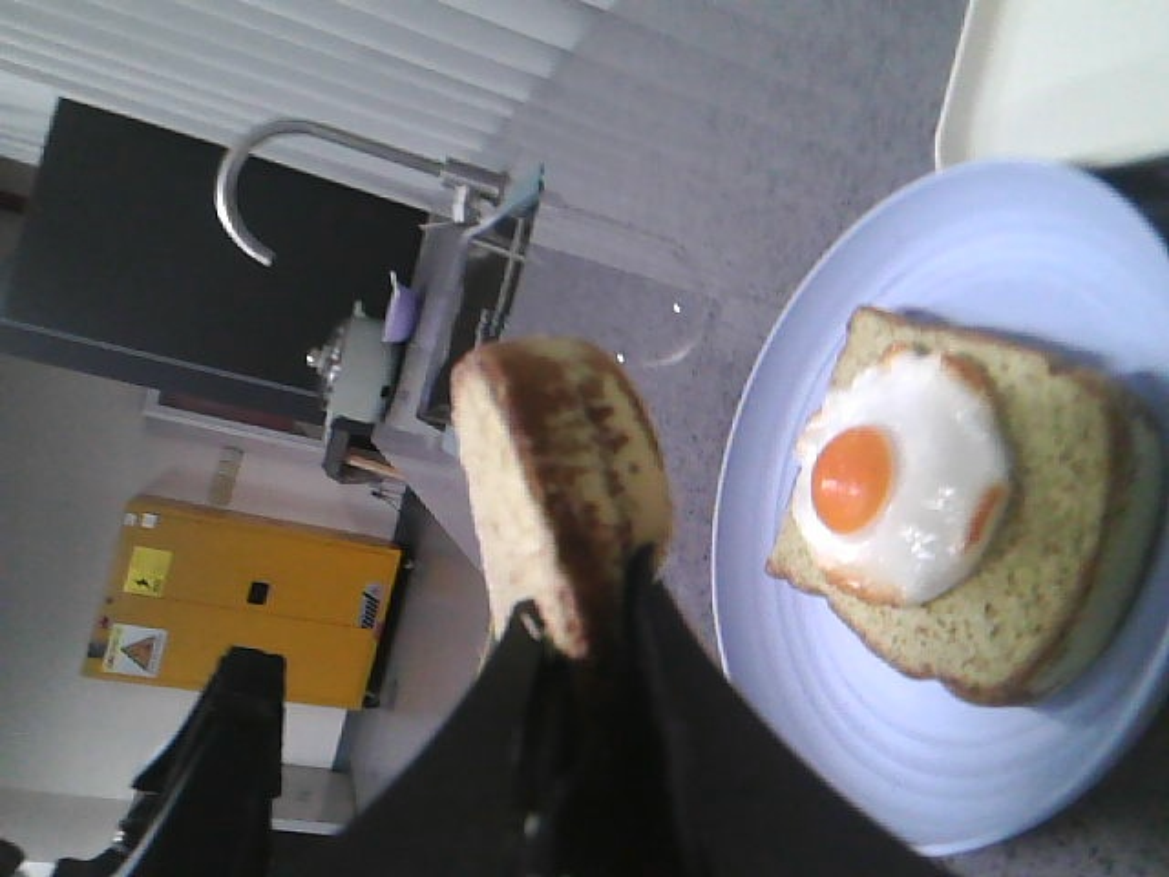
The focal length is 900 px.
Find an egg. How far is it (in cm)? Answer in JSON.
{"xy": [903, 483], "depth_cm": 28.1}
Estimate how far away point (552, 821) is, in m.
0.068
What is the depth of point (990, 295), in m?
0.306
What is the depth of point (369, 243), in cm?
206.2
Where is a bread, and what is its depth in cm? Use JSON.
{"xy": [558, 443], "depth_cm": 10.5}
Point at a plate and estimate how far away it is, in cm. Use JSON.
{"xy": [1020, 247], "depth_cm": 29.6}
